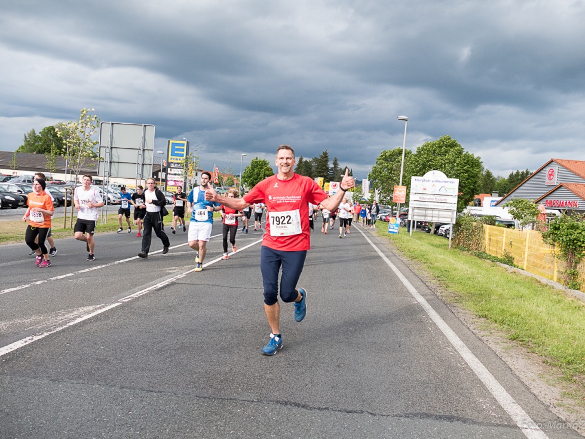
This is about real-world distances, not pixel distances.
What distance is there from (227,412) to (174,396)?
0.47 meters

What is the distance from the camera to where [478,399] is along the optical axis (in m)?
3.75

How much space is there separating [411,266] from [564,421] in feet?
31.2

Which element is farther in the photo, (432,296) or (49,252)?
(49,252)

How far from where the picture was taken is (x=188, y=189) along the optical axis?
210 ft

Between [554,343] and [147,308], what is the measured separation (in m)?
4.84

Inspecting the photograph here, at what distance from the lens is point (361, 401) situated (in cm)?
360

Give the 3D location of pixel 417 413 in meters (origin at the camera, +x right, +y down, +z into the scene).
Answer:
(0.88, 1.35, 3.44)

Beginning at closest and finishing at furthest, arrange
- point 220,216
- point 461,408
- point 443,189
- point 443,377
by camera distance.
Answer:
point 461,408
point 443,377
point 443,189
point 220,216

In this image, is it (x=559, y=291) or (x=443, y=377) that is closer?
(x=443, y=377)

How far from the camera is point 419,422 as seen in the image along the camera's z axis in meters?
3.29

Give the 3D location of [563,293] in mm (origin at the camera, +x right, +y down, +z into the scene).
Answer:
(5622, 1529, 10168)

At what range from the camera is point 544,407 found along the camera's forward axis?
3702 millimetres

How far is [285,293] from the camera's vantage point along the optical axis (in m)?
4.83

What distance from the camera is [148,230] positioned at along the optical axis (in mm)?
11507

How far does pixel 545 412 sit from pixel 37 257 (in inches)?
367

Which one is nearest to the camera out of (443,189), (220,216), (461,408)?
(461,408)

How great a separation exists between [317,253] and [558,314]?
7.99 meters

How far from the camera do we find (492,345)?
213 inches

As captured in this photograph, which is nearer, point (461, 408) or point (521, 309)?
point (461, 408)

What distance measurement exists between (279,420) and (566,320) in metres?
5.34

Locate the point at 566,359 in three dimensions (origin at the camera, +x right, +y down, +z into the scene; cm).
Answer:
(274, 139, 491)

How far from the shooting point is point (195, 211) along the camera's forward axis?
9924mm
